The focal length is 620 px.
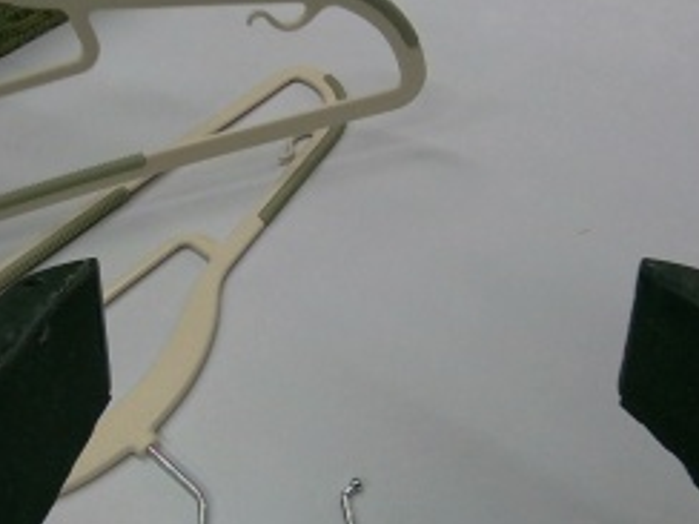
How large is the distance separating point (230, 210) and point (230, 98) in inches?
3.87

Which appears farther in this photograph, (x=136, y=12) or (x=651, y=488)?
(x=136, y=12)

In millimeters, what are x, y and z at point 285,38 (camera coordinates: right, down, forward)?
(-42, -145, 398)

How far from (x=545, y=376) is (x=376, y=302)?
0.066 m

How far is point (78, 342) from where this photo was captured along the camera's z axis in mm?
83

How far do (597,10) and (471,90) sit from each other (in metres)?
0.110

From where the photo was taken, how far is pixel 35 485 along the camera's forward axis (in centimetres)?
7.2

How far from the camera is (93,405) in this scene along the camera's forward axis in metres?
0.088

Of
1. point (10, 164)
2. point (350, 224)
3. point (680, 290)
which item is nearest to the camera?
point (680, 290)

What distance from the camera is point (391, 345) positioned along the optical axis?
22.8cm

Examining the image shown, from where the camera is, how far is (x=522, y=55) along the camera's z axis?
350mm

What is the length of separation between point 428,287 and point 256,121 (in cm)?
15.0

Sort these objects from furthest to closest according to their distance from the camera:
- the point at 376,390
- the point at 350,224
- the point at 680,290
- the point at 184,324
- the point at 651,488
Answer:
the point at 350,224
the point at 184,324
the point at 376,390
the point at 651,488
the point at 680,290

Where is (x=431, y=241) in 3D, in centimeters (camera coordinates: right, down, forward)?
(3.3, -0.8, 26.0)

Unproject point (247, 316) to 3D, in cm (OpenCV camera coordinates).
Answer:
(-4.0, 2.1, 24.4)

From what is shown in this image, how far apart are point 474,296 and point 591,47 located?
7.49 inches

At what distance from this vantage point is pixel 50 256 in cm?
28.1

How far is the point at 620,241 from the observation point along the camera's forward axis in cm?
24.9

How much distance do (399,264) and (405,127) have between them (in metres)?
0.094

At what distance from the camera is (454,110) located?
1.058 feet

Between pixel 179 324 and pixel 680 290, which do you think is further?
pixel 179 324

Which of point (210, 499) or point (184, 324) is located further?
point (184, 324)

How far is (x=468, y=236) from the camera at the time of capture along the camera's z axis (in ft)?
0.855
